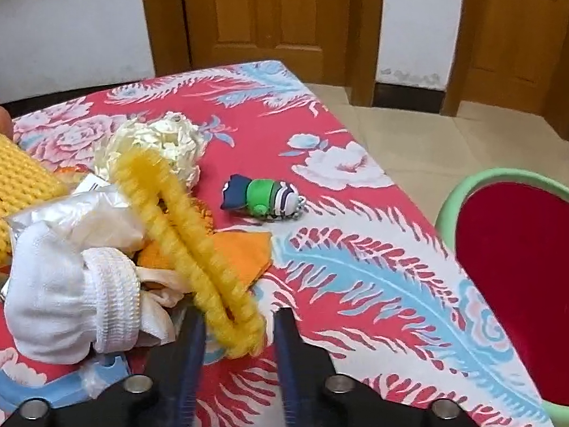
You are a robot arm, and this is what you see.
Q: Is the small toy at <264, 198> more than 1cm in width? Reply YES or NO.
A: YES
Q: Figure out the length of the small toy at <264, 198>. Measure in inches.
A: 1.9
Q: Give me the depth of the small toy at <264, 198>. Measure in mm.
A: 198
